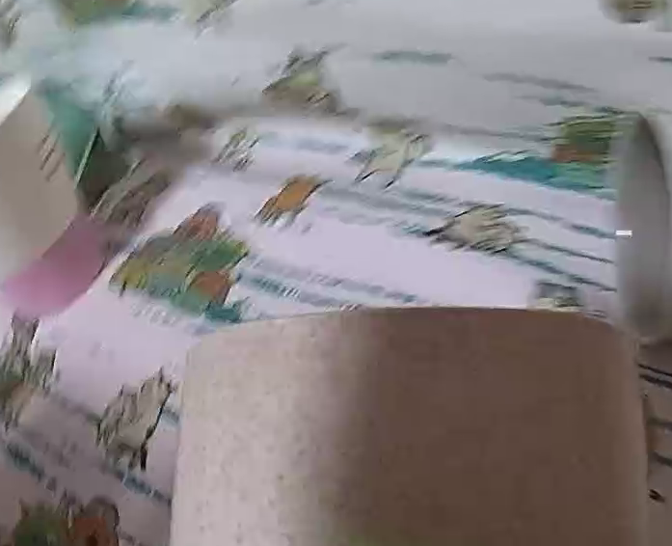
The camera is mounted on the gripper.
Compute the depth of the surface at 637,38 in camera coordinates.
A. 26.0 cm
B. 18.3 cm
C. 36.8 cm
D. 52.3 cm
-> B
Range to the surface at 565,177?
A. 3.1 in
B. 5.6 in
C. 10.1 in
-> C
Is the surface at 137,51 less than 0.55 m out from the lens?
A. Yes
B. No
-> A
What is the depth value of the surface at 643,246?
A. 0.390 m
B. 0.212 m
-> B
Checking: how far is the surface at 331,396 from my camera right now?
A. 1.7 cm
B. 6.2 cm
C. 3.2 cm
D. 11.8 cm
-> B
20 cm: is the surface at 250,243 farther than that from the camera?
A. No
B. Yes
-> B
